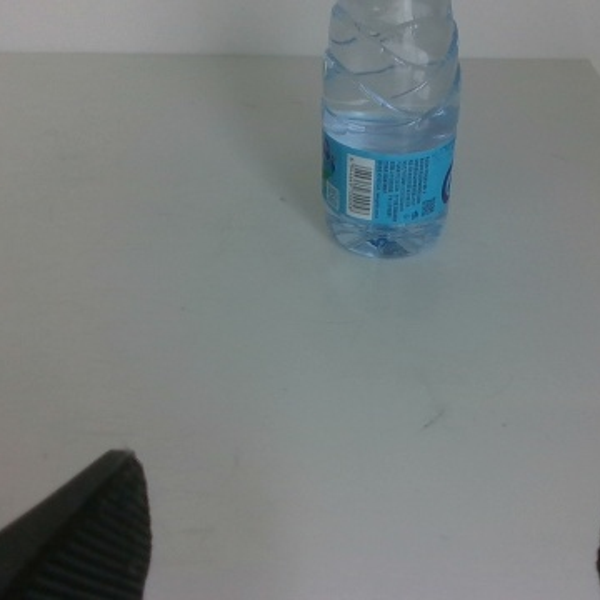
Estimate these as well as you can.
The planar move that aligns the end effector with the bottle at pixel x=394, y=80 is 2 cm right and 5 cm up.
Measured along the approach axis, the fingertips are short of the bottle at pixel x=394, y=80 by 24 cm.
